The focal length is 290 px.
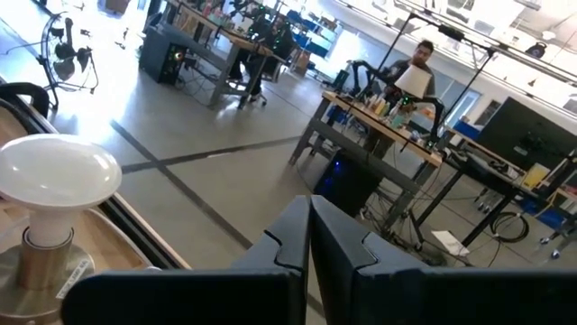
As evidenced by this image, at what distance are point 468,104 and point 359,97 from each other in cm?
206.2

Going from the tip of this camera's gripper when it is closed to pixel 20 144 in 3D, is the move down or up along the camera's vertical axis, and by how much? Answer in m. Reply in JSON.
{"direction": "up", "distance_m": 0.032}

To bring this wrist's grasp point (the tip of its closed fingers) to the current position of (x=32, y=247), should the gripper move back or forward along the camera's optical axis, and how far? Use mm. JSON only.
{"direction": "forward", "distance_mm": 165}

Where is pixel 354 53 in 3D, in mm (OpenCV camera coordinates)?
(1021, -1600, 4390)

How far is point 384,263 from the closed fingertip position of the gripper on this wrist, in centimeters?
5.1

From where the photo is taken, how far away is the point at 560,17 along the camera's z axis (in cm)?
356.1

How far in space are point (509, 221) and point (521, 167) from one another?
1.504ft

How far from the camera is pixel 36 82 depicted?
6.978 feet

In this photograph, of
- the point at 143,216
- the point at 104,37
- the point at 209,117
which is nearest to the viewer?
the point at 143,216

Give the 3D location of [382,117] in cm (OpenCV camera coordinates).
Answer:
(91.2, -40.6, 278.4)

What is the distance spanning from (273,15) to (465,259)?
3305mm

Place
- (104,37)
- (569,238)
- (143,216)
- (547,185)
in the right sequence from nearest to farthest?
(143,216) → (547,185) → (104,37) → (569,238)

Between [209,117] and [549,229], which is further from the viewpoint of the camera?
[549,229]

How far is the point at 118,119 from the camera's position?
2.28 metres

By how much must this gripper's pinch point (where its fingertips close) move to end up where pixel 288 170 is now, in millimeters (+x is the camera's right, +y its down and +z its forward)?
(12, 77, 2833)

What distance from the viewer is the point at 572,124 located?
3.74 metres

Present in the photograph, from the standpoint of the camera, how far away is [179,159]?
221.3 centimetres

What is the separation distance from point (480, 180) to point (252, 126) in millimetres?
2376

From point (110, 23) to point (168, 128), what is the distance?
2.61 m

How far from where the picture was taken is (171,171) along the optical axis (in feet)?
6.67

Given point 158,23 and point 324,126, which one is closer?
point 324,126

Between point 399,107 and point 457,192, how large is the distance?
2499mm

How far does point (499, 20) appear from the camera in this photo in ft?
12.47

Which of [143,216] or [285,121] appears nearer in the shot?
[143,216]

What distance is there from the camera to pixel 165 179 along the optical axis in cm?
193.6

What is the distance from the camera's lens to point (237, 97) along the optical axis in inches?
158.22

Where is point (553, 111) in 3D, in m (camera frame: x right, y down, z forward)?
(3.496, -0.642, 3.808)
